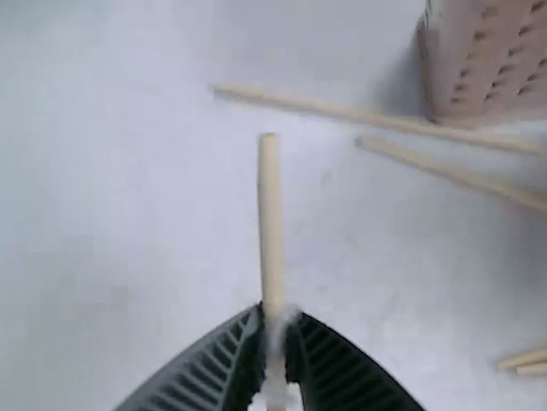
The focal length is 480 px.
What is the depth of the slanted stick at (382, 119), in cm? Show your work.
Physical size ≈ 19.7 cm
Endpoints: (212, 87), (542, 150)
Size in pixels = √((542 − 212)² + (150 − 87)²) = 336 px
Distance = focal length × physical size ÷ size in pixels = 480 × 19.7 ÷ 336 = 28.1 cm
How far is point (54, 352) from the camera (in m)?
0.309
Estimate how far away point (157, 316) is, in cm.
29.7
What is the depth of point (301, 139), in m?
0.289
